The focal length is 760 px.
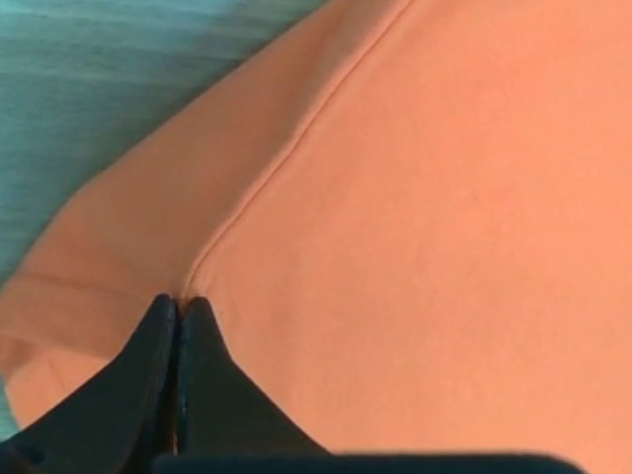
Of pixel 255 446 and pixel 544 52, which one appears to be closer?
pixel 255 446

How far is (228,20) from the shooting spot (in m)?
0.220

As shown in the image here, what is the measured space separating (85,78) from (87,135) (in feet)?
0.055

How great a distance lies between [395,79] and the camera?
242mm

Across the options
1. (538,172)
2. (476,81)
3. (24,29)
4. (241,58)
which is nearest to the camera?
(24,29)

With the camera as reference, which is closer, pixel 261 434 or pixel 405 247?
pixel 261 434

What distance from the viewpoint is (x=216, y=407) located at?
9.0cm

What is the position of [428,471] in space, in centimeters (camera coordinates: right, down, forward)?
(0.5, 1.0, 3.4)

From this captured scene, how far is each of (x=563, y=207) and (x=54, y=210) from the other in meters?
0.177

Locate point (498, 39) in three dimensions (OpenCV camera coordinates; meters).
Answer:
(0.058, -0.064, 0.251)

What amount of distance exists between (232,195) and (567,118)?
5.02 inches

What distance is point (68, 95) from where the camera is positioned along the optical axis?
209 mm

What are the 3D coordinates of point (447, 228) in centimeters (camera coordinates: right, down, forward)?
(4.4, -0.3, 26.6)

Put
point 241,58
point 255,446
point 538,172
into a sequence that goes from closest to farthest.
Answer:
point 255,446
point 241,58
point 538,172

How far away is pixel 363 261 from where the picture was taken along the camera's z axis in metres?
0.258

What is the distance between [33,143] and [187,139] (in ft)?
0.147

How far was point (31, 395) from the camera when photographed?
8.87 inches

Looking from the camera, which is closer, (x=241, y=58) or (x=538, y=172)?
(x=241, y=58)

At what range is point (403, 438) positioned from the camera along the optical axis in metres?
0.286

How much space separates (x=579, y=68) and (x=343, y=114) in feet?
0.283

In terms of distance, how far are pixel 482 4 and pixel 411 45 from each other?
2.7cm

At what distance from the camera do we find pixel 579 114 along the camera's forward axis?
0.893 feet

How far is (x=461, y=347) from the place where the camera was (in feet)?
0.932
